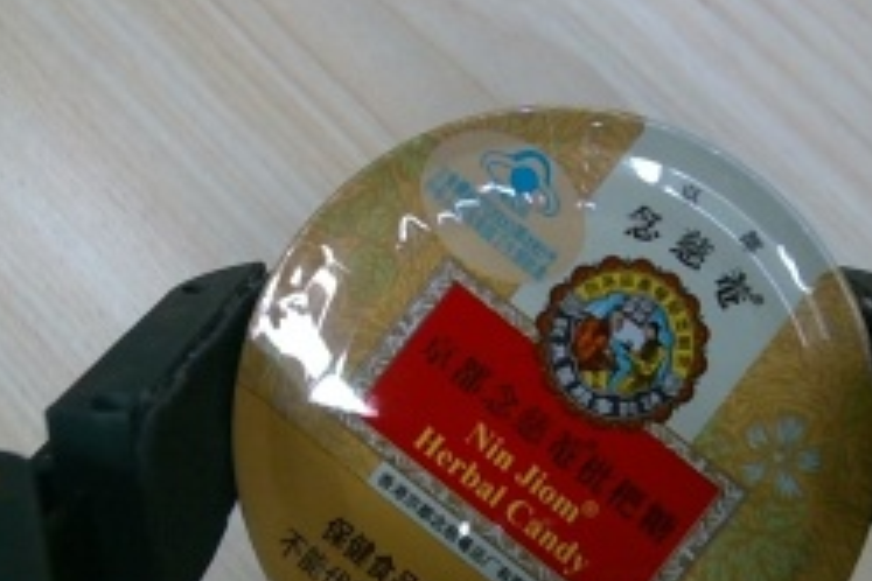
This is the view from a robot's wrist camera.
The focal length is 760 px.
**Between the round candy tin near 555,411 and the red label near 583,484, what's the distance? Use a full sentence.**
The Euclidean distance from the round candy tin near 555,411 to the red label near 583,484 measures 0.7 cm.

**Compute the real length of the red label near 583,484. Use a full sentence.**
The length of the red label near 583,484 is about 3.1 cm.

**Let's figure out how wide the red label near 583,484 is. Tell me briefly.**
For the red label near 583,484, the width is 1.3 cm.

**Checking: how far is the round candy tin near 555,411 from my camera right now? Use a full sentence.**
Judging by eye, the round candy tin near 555,411 is 7.1 cm from the camera.

